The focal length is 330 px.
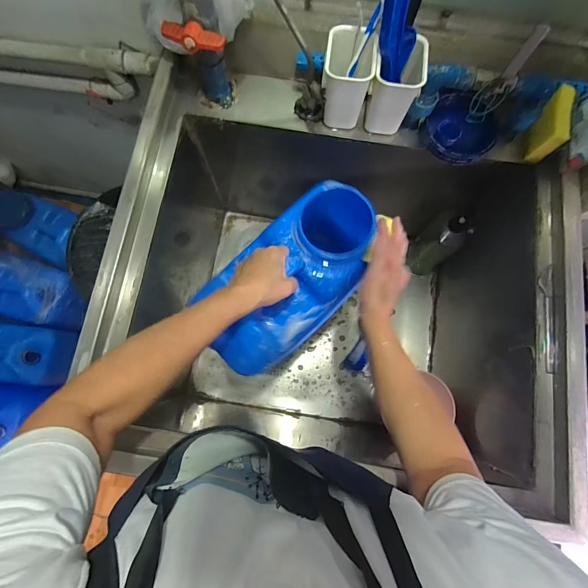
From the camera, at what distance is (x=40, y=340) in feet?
3.02

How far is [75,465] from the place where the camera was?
0.24m

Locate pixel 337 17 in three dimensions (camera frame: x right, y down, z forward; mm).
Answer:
(70, -445, 537)

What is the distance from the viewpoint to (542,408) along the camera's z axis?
0.48 metres

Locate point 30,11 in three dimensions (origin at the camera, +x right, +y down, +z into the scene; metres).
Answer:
(-0.488, -0.524, 0.618)

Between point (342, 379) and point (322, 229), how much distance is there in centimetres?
40.1

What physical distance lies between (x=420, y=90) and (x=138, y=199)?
0.45m

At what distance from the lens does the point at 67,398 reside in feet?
0.97

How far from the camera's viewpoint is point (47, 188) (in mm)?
1358

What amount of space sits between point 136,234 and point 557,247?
659 millimetres

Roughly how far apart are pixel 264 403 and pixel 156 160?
596 mm

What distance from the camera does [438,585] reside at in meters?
0.20

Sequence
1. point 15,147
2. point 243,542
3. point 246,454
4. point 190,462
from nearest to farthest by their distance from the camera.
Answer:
point 243,542, point 190,462, point 246,454, point 15,147

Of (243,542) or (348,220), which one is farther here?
(348,220)

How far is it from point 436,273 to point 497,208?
8.52 inches

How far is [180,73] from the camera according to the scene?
0.61m

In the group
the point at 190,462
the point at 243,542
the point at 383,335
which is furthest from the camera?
the point at 383,335

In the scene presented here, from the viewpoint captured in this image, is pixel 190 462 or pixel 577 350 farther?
pixel 577 350

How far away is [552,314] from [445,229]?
280 millimetres

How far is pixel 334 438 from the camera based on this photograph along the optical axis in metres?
0.82

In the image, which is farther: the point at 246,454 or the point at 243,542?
the point at 246,454

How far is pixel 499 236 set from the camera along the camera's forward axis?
0.76 m

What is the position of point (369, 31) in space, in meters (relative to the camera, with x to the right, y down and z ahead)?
(0.106, -0.369, 0.469)
